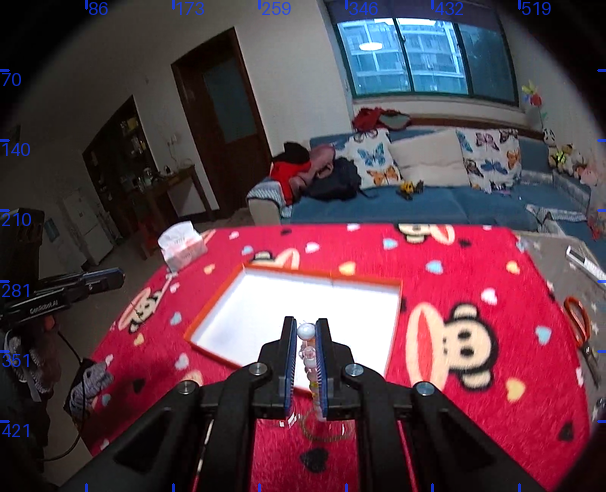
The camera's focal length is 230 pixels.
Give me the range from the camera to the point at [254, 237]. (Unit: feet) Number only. 1.9
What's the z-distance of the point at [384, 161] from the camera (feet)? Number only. 5.0
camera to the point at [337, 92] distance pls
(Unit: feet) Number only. 5.1
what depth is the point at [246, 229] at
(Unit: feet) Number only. 2.1
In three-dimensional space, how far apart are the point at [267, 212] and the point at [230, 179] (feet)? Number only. 5.0
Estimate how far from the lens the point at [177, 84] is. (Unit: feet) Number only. 5.4
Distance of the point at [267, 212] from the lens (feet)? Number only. 4.7
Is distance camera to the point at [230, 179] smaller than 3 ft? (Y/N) N.
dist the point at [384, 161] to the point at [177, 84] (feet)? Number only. 7.3
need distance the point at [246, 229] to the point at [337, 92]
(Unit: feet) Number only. 5.4
